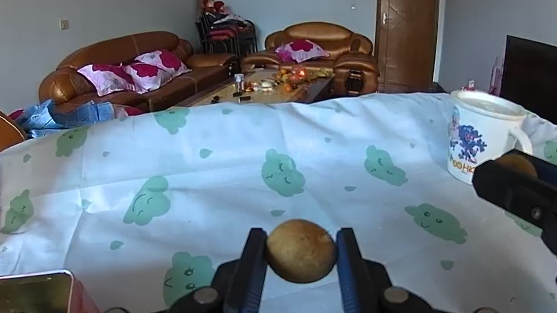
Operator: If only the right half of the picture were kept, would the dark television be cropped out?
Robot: no
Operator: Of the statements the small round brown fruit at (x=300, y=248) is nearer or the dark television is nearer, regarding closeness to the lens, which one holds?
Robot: the small round brown fruit is nearer
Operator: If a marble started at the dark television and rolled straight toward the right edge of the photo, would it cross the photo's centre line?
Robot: no
